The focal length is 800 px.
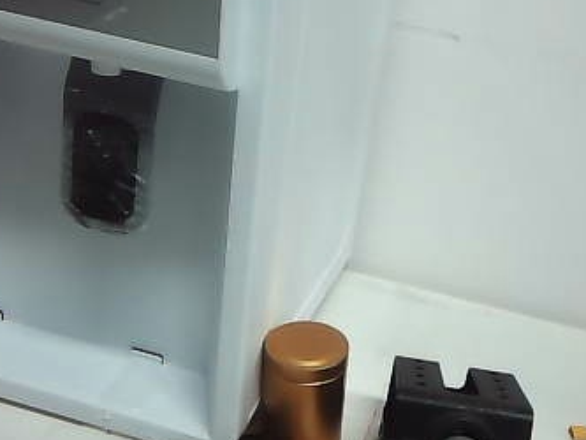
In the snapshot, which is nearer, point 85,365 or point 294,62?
point 294,62

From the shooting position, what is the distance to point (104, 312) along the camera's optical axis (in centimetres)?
47.2

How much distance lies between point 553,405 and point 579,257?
129 millimetres

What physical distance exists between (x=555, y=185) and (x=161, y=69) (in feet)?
1.117

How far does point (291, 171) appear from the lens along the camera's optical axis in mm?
406

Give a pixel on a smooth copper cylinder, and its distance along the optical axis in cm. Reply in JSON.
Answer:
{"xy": [305, 389], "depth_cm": 41.7}

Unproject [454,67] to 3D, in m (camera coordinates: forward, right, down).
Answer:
(0.560, 0.114, -0.108)

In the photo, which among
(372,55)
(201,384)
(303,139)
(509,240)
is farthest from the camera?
(509,240)

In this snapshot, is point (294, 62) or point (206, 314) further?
point (206, 314)

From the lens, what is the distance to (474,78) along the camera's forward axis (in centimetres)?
55.8

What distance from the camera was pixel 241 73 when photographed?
1.095ft

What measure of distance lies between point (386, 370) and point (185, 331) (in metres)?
0.144

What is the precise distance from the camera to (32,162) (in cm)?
43.9

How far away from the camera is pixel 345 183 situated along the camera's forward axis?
545mm

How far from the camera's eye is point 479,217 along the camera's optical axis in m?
0.598

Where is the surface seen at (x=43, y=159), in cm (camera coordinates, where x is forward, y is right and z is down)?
(43.6, -12.9, -3.1)

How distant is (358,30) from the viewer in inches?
18.58

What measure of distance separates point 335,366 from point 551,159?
25.0 centimetres
